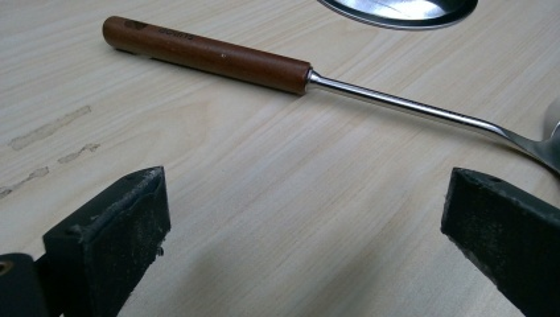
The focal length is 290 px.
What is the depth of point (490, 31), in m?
0.212
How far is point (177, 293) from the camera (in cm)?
10.8
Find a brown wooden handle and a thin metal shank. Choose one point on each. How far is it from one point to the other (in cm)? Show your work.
Brown wooden handle: pixel (272, 70), depth ≈ 15.7 cm
Thin metal shank: pixel (543, 149), depth ≈ 14.9 cm
Difference in the image plane ≈ 14.8 cm
Depth difference = 15.7 - 14.9 = 0.8 cm
Total distance = √(difference in the image plane² + depth difference²) = √(14.8² + 0.8²) = 14.8 cm
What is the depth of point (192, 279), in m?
0.111
